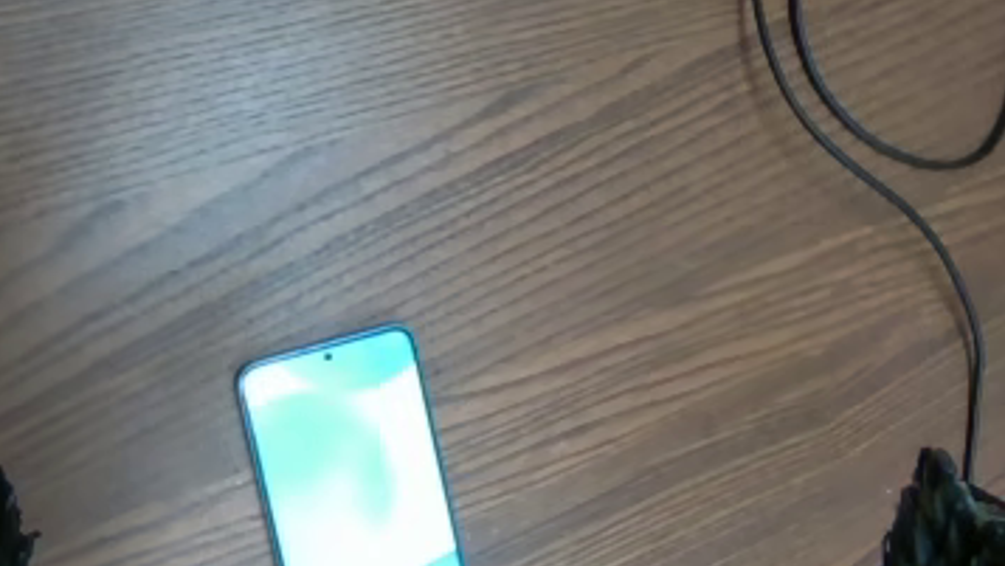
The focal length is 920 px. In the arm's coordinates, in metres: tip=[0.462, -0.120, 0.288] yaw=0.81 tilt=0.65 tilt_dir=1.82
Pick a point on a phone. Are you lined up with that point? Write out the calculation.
Phone: at (330, 398)
Going straight down, the gripper lands at: (195, 328)
Gap right in the image ≈ 0.054 m
Gap up in the image ≈ -0.027 m
Image right, in the arm's axes = (cos(yaw), sin(yaw)) = (cos(0.81), sin(0.81)) = (0.689, 0.724)
Image up, in the arm's axes = (-sin(yaw), cos(yaw)) = (-0.724, 0.689)
Move = gap right × image right + gap up × image up = 0.054 × (0.689, 0.724) + (-0.027) × (-0.724, 0.689) = (0.057, 0.020) m
Goal = tip + move = (0.462, -0.120) + (0.057, 0.020) = (0.519, -0.100) m
Length of the move = √(0.057² + 0.020²) = 0.060 m
Lined up (within 0.02 m)? 0.060 ≥ 0.02, so no
